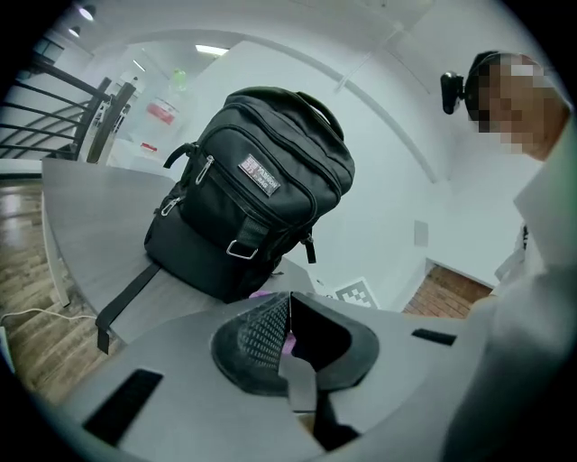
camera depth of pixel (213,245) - 10 inches.
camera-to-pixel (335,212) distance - 35 inches.
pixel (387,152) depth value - 34 inches.
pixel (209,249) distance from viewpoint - 10 inches.
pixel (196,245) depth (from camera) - 9 inches.
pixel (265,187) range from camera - 7 inches.
